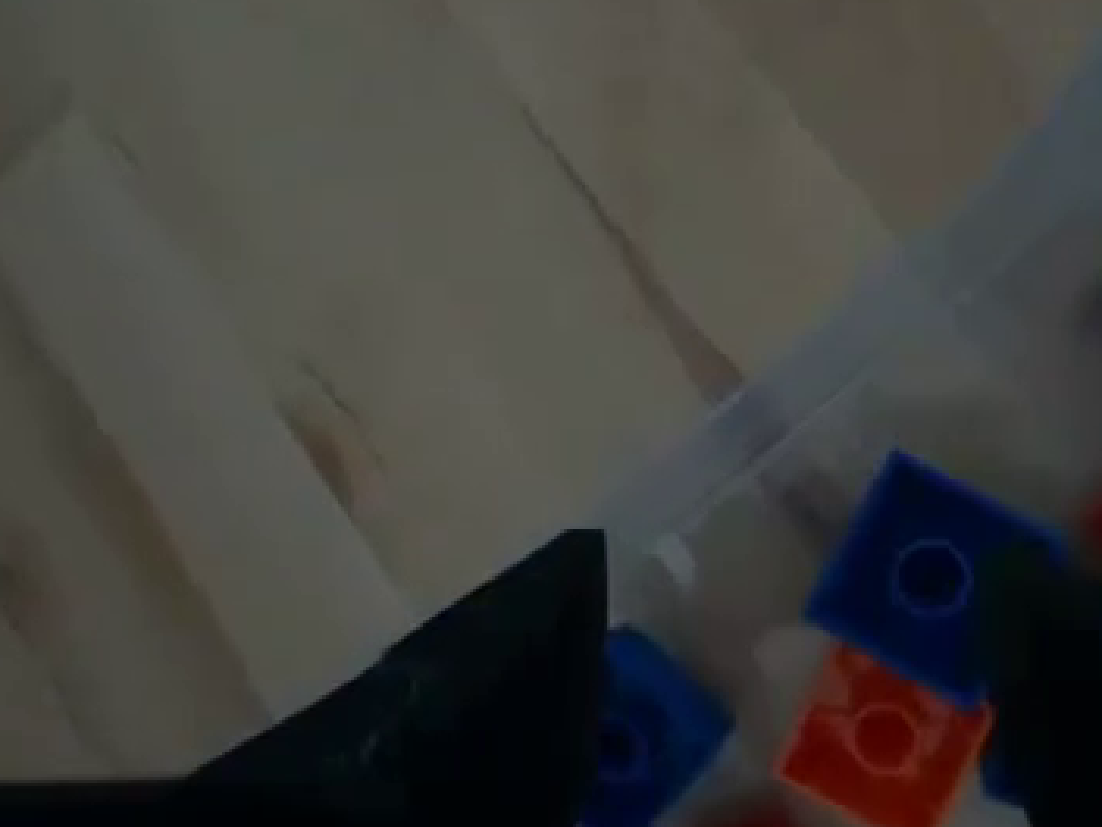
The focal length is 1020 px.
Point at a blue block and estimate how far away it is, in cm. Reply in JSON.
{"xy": [896, 584], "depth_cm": 16.9}
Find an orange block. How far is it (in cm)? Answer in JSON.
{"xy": [881, 753], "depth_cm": 19.2}
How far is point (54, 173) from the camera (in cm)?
25.8
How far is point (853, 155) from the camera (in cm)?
22.1
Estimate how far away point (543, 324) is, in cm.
23.2
